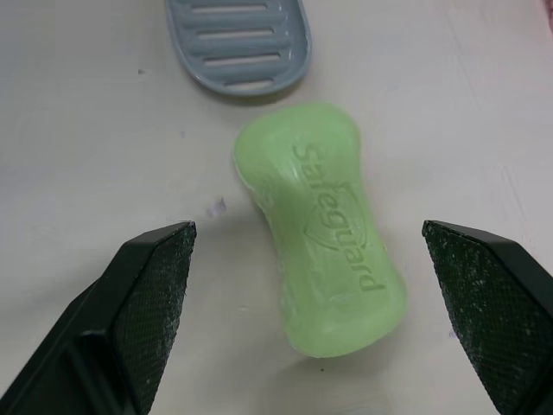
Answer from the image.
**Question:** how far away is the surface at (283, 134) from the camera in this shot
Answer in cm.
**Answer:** 12.7 cm.

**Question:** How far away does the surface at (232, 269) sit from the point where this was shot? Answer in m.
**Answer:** 0.113 m.

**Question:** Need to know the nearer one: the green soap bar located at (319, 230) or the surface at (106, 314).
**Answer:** The surface at (106, 314).

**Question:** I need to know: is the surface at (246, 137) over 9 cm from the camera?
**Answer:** Yes.

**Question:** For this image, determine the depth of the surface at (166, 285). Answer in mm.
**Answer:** 78 mm.

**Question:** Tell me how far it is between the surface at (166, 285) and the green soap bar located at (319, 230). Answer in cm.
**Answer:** 5.8 cm.

